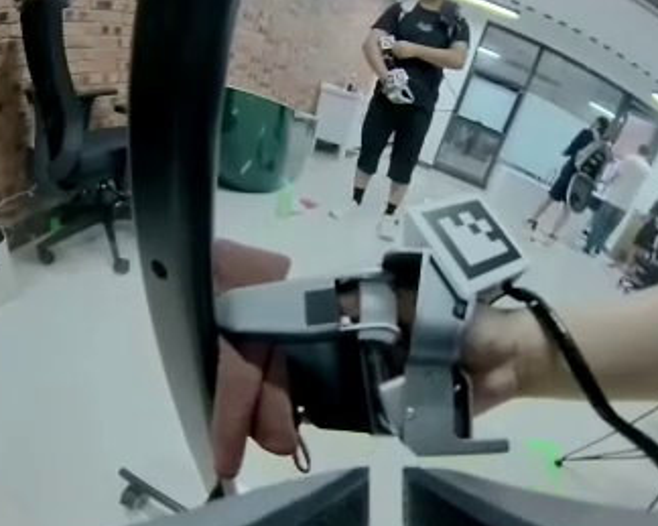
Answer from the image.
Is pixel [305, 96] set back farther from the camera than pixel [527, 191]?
Nope
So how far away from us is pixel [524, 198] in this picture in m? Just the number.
3.61
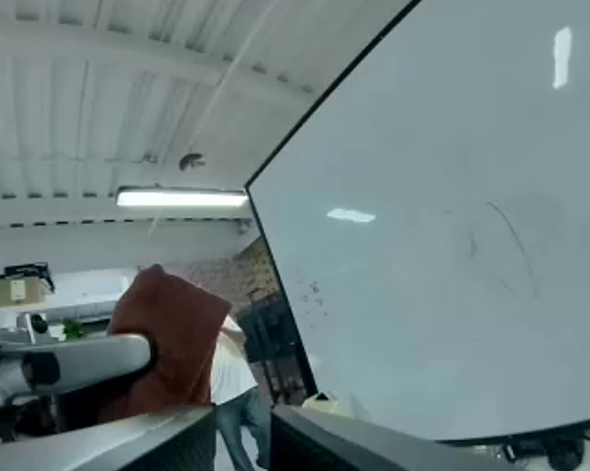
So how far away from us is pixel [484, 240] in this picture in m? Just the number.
0.47
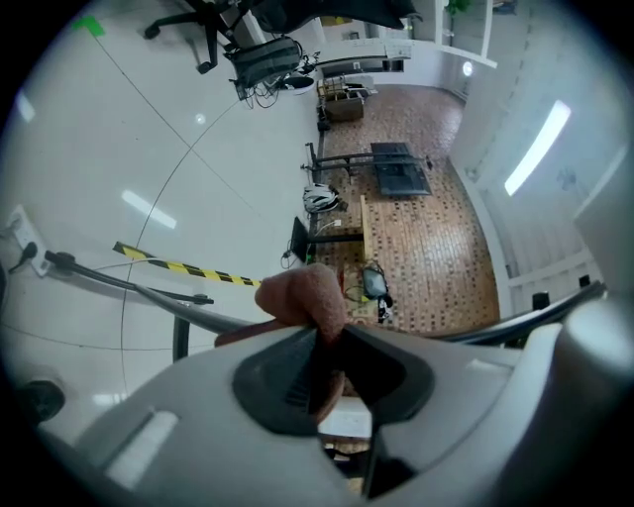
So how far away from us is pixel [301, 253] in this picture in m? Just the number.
1.65
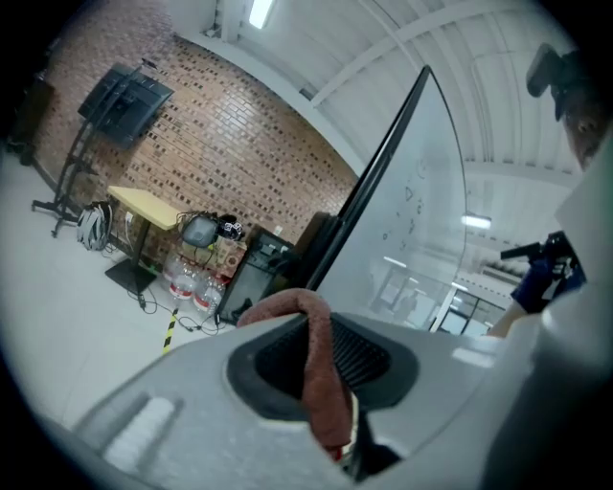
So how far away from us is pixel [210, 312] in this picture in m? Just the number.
1.08
